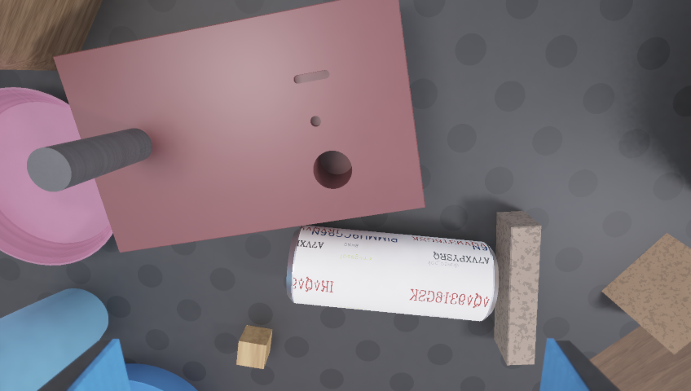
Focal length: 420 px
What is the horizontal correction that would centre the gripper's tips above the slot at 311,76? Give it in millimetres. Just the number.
76
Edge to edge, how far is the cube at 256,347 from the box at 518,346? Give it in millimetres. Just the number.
174
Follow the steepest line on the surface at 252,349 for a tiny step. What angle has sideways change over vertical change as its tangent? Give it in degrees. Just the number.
90
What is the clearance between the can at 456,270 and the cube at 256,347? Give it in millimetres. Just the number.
51
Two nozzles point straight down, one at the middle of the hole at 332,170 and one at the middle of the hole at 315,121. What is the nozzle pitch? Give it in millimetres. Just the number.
29
